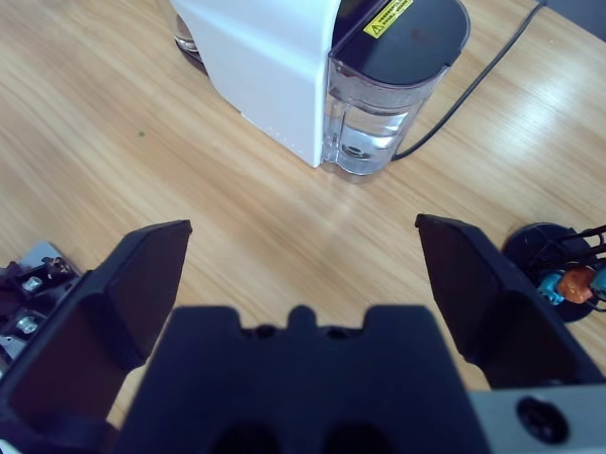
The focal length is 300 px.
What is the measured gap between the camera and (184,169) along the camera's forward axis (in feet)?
1.238

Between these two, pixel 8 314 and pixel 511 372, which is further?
pixel 8 314

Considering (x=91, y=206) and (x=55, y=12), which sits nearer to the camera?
(x=91, y=206)

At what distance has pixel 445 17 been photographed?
217mm

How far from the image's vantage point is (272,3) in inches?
8.34

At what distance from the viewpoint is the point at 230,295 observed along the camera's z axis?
0.332 meters

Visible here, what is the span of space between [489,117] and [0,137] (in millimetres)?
645

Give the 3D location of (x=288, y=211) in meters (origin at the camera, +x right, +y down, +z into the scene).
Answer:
(-0.017, -0.018, 0.358)

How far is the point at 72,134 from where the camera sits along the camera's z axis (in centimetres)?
39.5

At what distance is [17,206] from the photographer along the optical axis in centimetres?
36.9

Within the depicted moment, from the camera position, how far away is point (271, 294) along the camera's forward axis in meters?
0.332

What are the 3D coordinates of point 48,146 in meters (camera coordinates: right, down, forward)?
(-0.332, -0.105, 0.392)

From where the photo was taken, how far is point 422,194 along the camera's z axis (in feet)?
1.180

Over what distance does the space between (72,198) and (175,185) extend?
128 mm

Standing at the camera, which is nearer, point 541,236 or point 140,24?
point 541,236

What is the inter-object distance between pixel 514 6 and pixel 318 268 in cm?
48.0

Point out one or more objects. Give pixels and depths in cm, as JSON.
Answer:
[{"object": "capsule stand", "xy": [566, 269], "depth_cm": 27.4}]

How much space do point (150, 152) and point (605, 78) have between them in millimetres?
617
